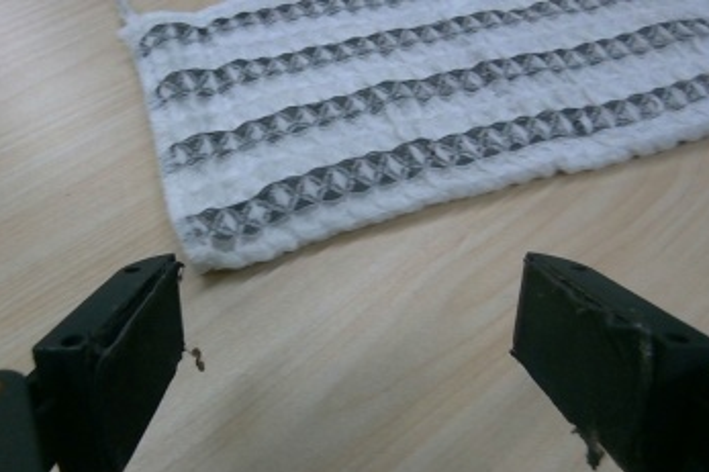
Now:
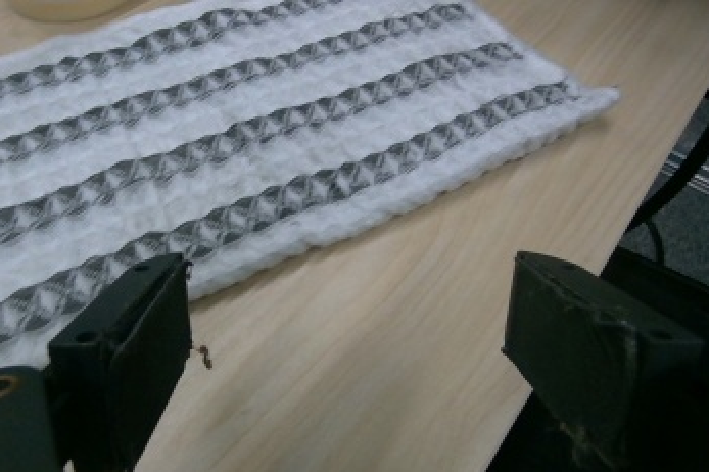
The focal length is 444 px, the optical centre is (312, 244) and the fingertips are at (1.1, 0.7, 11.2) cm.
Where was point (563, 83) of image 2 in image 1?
out of view
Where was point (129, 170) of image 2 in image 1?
[391, 89]
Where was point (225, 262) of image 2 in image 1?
[488, 170]
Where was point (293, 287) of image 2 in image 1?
[539, 204]
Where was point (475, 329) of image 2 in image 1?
out of view
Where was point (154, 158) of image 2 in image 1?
[410, 82]
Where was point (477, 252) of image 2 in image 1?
out of view
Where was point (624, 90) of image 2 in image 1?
out of view
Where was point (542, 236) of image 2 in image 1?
out of view
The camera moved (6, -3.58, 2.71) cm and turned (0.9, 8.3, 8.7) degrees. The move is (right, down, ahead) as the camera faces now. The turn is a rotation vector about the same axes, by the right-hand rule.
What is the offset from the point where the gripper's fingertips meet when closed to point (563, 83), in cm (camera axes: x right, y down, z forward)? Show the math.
In image 1: out of view, so can't triangulate
Depth by eye ~ 18.8 cm
Right of the camera = (x - centre x) * depth / focal length = (563 - 312) * 18.8 / 444 = 10.6 cm
Down from the camera = (y - centre y) * depth / focal length = (83 - 244) * 18.8 / 444 = -6.8 cm
From the fingertips = (right, down, depth) - fingertips = (10.6, -6.8, 18.8) - (1.1, 0.7, 11.2) = (9.5, -7.5, 7.6) cm
Between the fingers? no
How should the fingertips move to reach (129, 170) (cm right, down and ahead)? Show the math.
In image 1: (391, 89)
Lens distortion: small
Without the rotation = (391, 89) rotated by (-0.9, -8.3, -8.7) degrees = (303, 93)
Parallax in x = 303 - 129 = 174 px
Pixels from centre = 303 - 312 = -9 px
Depth = (focal length * move right - pixels from centre * move ahead) / parallax = (444 * 6 - (-9) * 2.71) / 174 = (2664 - (-24.39)) / 174 = 2688.39 / 174 = 15.5 cm
Right of the camera = (x - centre x) * depth / focal length = (129 - 312) * 15.5 / 444 = -6.4 cm
Down from the camera = (y - centre y) * depth / focal length = (170 - 244) * 15.5 / 444 = -2.6 cm
From the fingertips = (right, down, depth) - fingertips = (-6.4, -2.6, 15.5) - (1.1, 0.7, 11.2) = (-7.5, -3.3, 4.3) cm
Between the fingers? no
